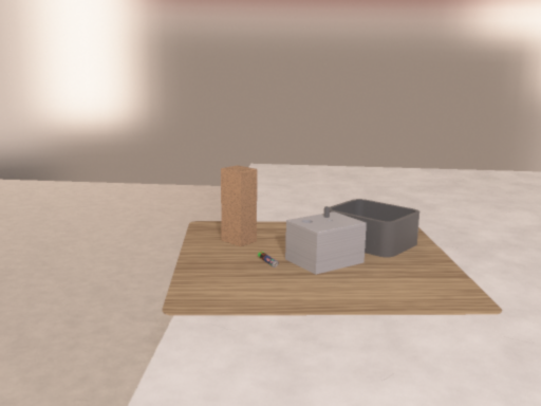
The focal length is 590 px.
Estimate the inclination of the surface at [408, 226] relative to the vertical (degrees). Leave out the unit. 0
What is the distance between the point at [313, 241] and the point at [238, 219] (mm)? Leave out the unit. 155
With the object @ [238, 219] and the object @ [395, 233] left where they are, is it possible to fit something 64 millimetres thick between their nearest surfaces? Yes
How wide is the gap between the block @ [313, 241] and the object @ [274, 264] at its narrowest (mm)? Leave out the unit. 24
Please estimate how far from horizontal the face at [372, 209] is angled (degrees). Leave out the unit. 90
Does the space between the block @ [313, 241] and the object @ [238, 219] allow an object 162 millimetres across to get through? No
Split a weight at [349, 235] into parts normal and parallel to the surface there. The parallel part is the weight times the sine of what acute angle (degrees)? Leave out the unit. 90
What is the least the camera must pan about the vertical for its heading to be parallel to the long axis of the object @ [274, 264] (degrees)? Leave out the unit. 29
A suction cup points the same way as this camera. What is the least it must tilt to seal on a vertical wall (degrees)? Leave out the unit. 14
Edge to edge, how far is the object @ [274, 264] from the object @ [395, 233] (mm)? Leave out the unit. 126
